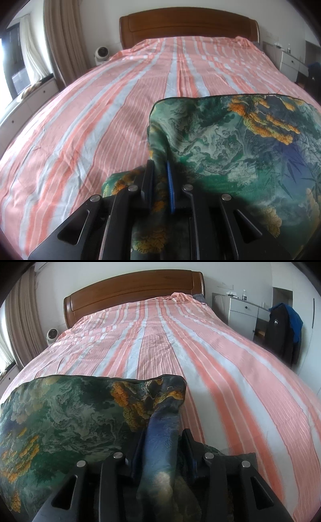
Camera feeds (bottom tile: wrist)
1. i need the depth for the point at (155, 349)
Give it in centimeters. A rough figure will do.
28 cm
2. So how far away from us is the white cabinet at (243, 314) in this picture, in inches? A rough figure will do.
40 in
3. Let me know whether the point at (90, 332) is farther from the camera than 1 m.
No
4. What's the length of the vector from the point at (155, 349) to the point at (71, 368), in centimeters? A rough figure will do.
23 cm
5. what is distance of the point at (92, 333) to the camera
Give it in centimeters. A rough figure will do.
63 cm
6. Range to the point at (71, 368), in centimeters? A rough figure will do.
27 cm
